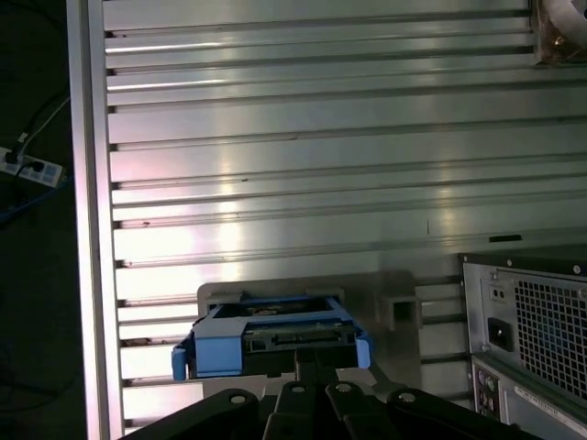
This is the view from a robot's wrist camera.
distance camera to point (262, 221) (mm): 373
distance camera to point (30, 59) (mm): 1205
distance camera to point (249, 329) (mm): 234
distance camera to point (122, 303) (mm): 371
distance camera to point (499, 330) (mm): 330
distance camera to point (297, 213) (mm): 374
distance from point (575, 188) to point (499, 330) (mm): 182
